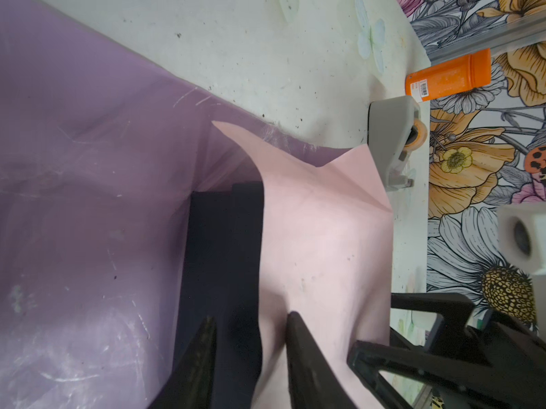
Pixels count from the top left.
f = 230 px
What is the direct line distance between the surface at x=306, y=74 and the surface at x=159, y=29 in millimeters?
=> 145
Checking: how far is the surface at x=306, y=361 from my camera right now in millimeters?
=> 71
Depth reading at the surface at x=261, y=87 in millimeters?
=> 187
From this vantage point, how far off is the surface at x=159, y=29 in millimeters?
=> 127
